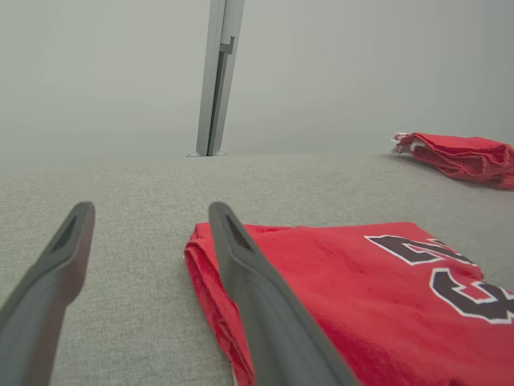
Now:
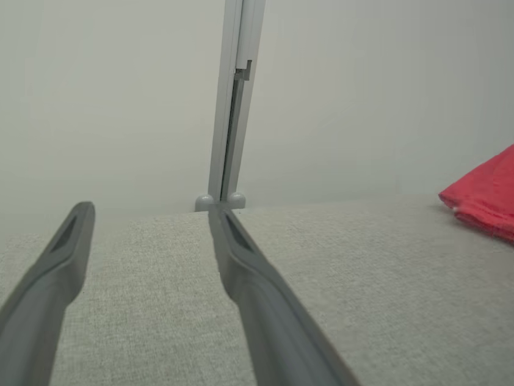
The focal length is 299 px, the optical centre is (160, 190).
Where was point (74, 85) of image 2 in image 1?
[85, 56]
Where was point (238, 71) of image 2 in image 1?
[222, 46]
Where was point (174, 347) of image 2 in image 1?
[150, 215]
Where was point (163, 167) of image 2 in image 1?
[159, 127]
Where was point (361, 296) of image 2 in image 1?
[267, 198]
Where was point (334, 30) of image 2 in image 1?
[306, 12]
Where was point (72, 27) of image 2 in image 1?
[84, 8]
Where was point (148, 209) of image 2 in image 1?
[146, 163]
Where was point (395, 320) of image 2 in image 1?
[282, 209]
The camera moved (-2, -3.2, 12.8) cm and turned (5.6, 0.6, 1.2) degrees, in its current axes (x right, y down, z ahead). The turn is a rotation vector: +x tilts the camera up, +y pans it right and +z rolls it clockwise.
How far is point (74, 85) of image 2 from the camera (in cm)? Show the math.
Match in image 1: (85, 56)
Lens distortion: small
Without the rotation = (85, 56) rotated by (-5.6, -0.6, -1.2) degrees = (82, 91)
Shift in x = 82 - 74 = 8 px, too small to triangulate
Estimated depth ~ 50.6 cm
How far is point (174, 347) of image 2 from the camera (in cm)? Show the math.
Match in image 1: (150, 215)
Lens distortion: small
Without the rotation = (150, 215) rotated by (-5.6, -0.6, -1.2) degrees = (148, 245)
Shift in y = 245 - 347 = -102 px
Pixels from centre = 245 - 190 = 55 px
Depth = (focal length * move down - pixels from centre * move ahead) / shift = (299 * (-3.2) - 55 * 12.8) / (-102) = (-956.8 - 704) / (-102) = -1660.8 / (-102) = 16.3 cm
